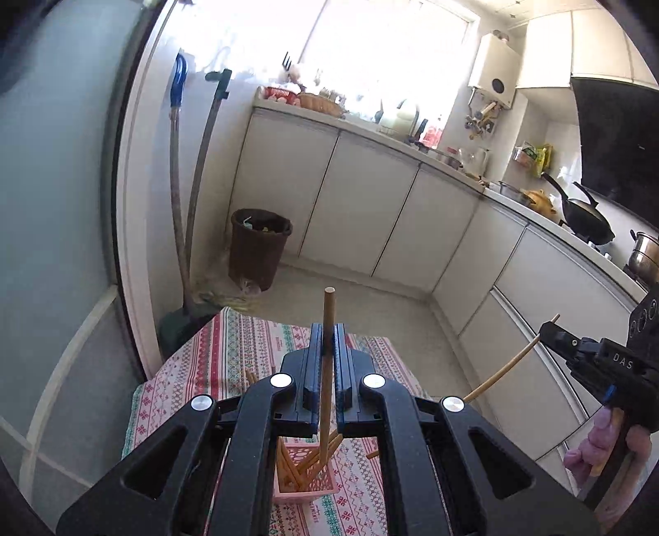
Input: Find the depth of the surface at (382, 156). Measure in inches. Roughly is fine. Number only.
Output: 41
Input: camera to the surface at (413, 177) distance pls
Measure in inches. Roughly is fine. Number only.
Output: 43
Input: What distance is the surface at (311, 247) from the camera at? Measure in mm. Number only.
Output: 1257
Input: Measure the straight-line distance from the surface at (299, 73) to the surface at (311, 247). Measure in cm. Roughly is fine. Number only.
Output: 111
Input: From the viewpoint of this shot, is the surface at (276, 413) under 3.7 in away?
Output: yes
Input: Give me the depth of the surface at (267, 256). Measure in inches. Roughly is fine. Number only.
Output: 38
